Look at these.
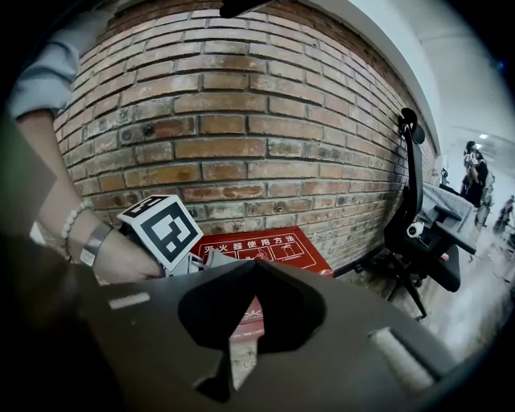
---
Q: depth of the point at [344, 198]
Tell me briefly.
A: Around 0.462 m.
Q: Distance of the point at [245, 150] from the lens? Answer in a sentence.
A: That's 0.305 m.
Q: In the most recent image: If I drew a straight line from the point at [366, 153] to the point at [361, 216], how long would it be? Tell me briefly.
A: roughly 0.344 m
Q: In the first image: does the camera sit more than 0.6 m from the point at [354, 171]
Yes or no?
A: No.
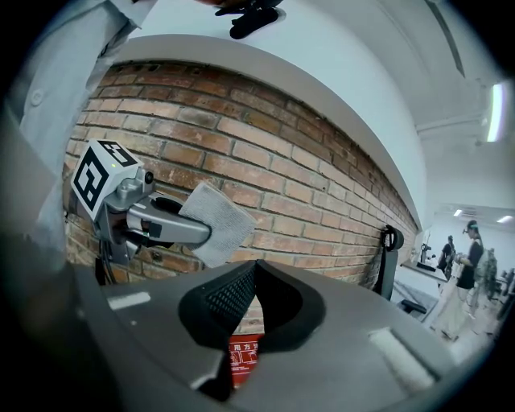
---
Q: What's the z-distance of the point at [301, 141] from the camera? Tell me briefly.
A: 0.381 m.
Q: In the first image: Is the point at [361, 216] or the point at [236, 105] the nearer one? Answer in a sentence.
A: The point at [236, 105] is nearer.
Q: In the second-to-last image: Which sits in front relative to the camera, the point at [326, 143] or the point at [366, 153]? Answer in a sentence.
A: It looks like the point at [326, 143] is nearer.
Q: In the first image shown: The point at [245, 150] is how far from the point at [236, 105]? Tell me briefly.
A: approx 0.122 m
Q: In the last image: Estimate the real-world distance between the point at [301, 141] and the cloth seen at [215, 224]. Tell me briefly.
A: Just about 0.391 m.
